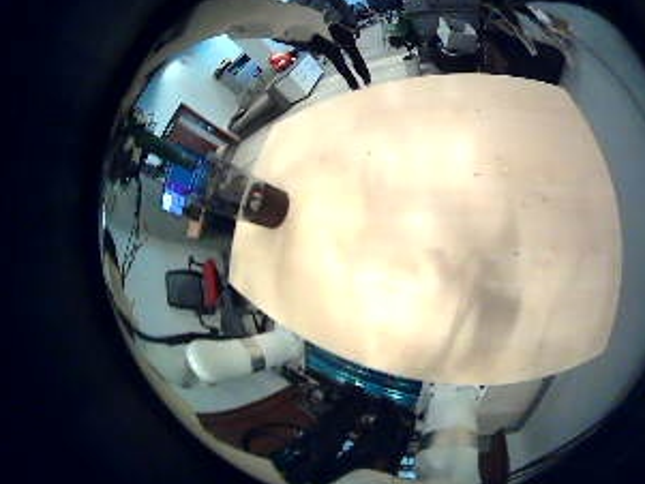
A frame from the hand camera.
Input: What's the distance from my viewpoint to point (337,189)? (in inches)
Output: 14.6 in.
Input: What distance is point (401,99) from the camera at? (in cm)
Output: 28.6 cm.
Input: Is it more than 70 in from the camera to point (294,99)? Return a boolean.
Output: True
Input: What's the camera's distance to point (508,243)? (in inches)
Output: 5.3 in.
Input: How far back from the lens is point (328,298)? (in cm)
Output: 34.9 cm.
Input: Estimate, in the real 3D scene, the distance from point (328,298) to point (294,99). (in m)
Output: 3.037 m.
